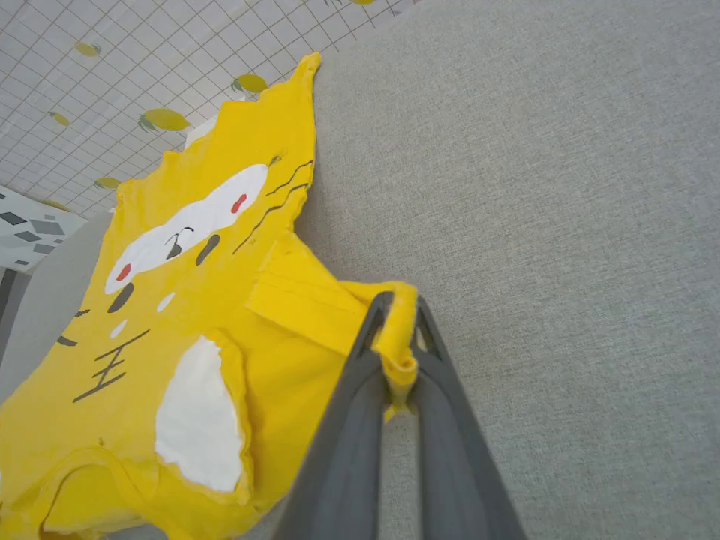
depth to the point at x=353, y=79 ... 33.7 centimetres
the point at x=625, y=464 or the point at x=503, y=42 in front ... The point at x=625, y=464
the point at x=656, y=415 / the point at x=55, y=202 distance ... 156.4 centimetres
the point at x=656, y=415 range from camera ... 14.6 centimetres
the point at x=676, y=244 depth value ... 16.0 centimetres
